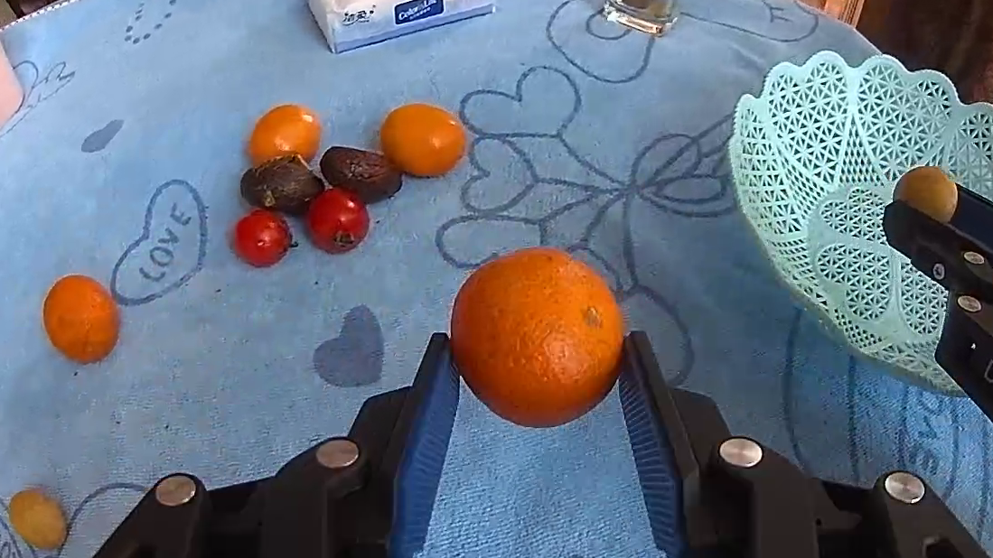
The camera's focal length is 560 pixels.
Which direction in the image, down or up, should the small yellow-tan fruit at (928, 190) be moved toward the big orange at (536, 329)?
down
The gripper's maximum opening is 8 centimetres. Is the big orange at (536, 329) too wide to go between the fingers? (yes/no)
no
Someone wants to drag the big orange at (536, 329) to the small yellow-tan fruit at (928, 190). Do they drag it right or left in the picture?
right
